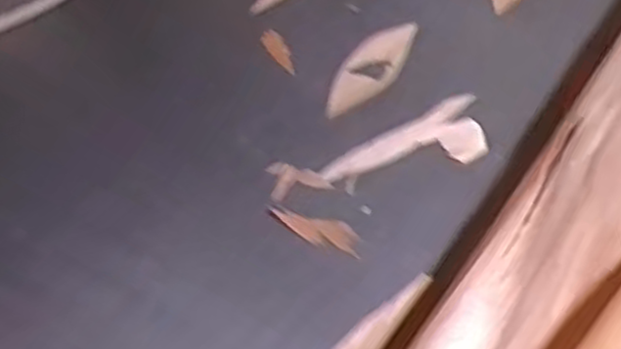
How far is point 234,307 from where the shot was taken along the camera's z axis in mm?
823

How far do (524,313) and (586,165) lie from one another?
0.227 meters

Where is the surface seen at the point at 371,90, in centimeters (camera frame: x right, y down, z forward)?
(8.8, -11.7, 108.9)

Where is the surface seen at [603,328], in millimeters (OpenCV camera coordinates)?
(273, 143, 669)

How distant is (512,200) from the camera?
84.2cm

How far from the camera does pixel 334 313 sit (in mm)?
813

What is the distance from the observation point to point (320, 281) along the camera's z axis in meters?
0.839

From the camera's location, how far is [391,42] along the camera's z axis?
1.172m

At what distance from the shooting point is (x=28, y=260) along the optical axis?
95.1 cm

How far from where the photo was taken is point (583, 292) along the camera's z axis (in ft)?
2.409

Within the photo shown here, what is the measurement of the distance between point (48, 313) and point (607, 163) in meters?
0.664

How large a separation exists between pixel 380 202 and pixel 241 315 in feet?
0.729

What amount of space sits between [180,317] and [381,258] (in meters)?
0.232

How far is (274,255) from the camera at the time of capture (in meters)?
0.881

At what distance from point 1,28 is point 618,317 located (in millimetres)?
1010

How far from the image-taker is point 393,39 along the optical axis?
1184 millimetres

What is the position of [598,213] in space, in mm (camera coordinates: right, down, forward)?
(315, 42, 801)
